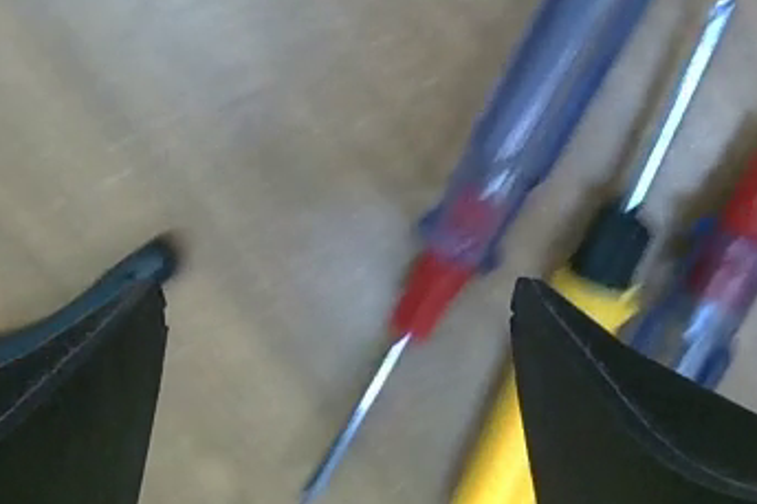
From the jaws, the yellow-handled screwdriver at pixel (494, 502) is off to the right as seen in the photo.
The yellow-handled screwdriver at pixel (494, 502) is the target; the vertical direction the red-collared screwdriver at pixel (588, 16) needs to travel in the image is down.
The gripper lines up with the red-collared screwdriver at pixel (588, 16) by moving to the right.
